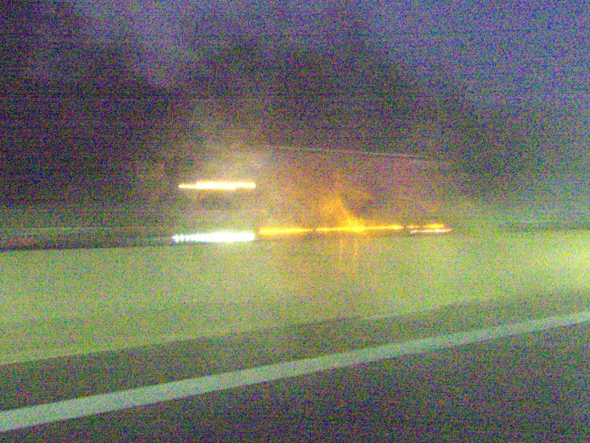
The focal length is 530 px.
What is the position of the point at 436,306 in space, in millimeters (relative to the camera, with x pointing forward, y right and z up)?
(7320, 1780, -1042)

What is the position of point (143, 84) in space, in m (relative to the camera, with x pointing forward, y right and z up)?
(42.73, -12.62, 11.00)

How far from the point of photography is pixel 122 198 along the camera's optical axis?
3078 centimetres

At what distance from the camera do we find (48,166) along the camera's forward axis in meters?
29.1

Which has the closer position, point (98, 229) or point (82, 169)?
point (98, 229)

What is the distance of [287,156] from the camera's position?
21527 millimetres

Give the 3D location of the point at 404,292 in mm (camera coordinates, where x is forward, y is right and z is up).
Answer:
(7293, 1386, -878)

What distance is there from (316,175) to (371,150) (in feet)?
11.5

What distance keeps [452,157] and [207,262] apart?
77.6 feet

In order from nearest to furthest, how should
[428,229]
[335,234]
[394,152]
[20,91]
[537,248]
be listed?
[335,234]
[428,229]
[537,248]
[394,152]
[20,91]

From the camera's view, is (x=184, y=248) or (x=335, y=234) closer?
(x=184, y=248)

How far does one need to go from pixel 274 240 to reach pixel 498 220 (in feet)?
16.2

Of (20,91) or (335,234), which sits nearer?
(335,234)

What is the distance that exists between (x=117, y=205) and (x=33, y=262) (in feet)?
83.0

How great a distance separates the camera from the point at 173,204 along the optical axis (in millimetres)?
30845

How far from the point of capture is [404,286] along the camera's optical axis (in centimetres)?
737

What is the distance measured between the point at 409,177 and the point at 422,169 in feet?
2.74

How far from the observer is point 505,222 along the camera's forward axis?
33.3 ft

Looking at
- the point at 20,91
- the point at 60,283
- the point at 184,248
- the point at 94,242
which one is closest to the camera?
the point at 60,283

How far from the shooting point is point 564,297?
812 cm

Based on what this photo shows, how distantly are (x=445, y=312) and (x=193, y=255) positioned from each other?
3436 mm

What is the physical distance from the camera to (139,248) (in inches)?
205

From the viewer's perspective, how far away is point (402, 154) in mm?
25726
